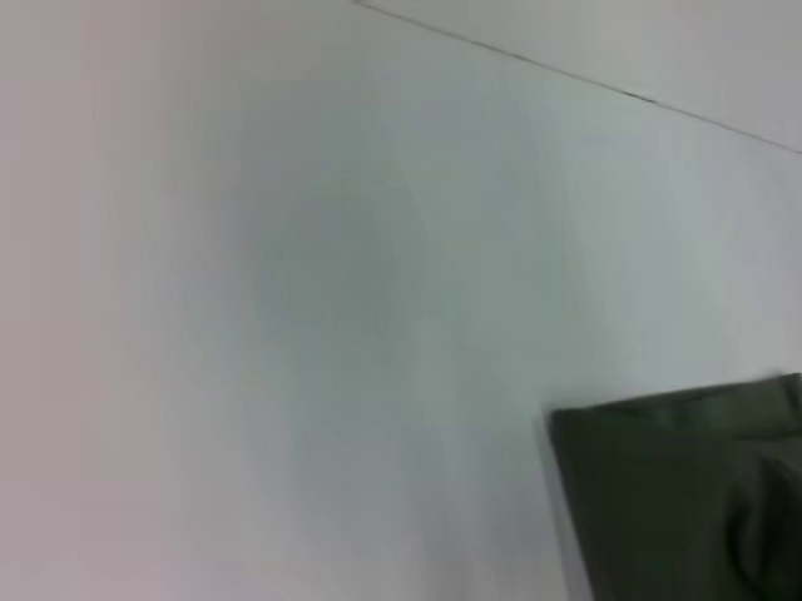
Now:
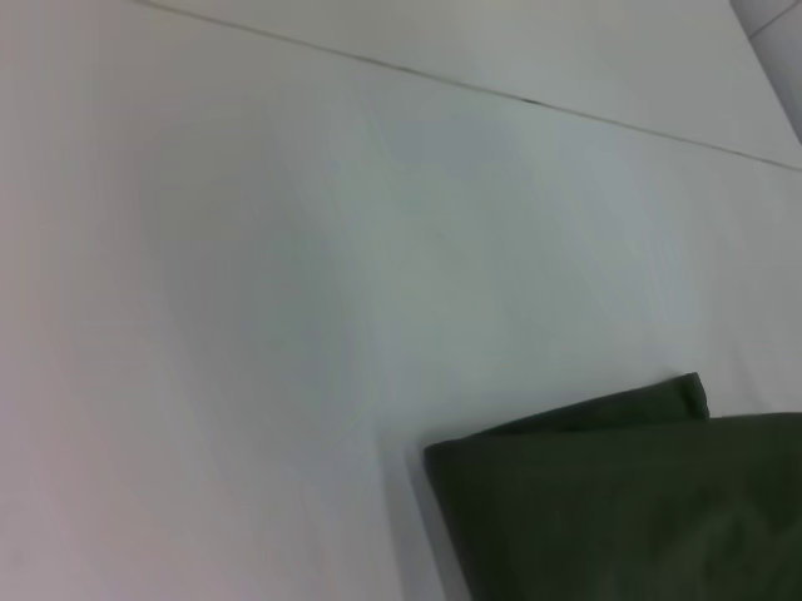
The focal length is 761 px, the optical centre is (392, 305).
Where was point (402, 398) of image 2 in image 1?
[527, 366]
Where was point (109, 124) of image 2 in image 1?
[283, 95]
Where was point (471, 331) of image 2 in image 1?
[589, 311]
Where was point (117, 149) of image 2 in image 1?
[289, 118]
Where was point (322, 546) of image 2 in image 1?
[460, 489]
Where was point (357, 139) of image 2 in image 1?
[489, 124]
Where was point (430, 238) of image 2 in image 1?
[552, 221]
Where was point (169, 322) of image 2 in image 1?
[332, 275]
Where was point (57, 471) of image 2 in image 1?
[245, 393]
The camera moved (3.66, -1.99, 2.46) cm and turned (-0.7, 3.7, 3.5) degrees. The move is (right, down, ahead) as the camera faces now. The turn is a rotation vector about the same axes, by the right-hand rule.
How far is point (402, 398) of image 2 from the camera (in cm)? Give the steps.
In image 1: (527, 366)
Lens distortion: small
With the camera's turn undone = (527, 366) rotated by (0.7, -3.7, -3.5) degrees = (480, 349)
Disparity in x = 480 - 402 = 78 px
Pixels from centre = 480 - 392 = 88 px
Depth = (focal length * move right - pixels from centre * move ahead) / disparity = (761 * 3.66 - 88 * 2.46) / 78 = (2785.26 - 216.48) / 78 = 2568.78 / 78 = 32.9 cm
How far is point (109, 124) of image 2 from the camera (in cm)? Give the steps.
In image 1: (283, 95)
Lens distortion: small
With the camera's turn undone = (283, 95) rotated by (0.7, -3.7, -3.5) degrees = (219, 91)
Disparity in x = 219 - 109 = 110 px
Pixels from centre = 219 - 392 = -173 px
Depth = (focal length * move right - pixels from centre * move ahead) / disparity = (761 * 3.66 - (-173) * 2.46) / 110 = (2785.26 - (-425.58)) / 110 = 3210.84 / 110 = 29.2 cm
